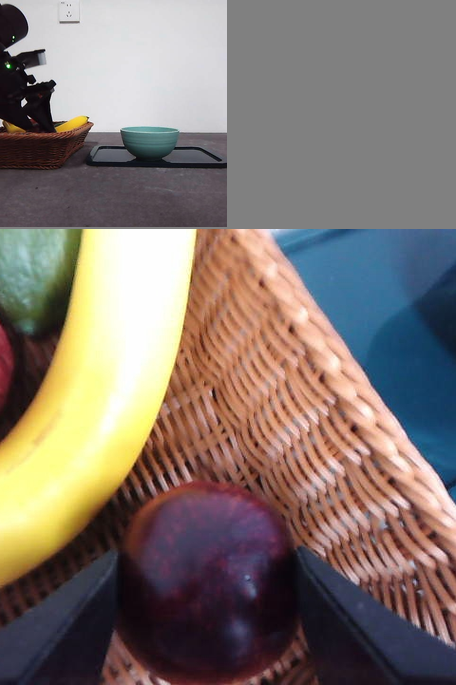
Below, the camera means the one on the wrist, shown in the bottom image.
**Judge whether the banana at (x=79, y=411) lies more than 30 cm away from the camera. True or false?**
False

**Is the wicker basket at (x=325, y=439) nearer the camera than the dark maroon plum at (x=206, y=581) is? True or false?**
False

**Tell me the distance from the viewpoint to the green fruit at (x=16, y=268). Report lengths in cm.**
About 15 cm from the camera.

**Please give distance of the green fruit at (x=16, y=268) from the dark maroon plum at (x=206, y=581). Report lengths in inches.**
~5 in

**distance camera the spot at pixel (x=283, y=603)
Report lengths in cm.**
It's roughly 11 cm from the lens.

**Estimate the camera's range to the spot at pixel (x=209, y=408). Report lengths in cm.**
That's 19 cm.

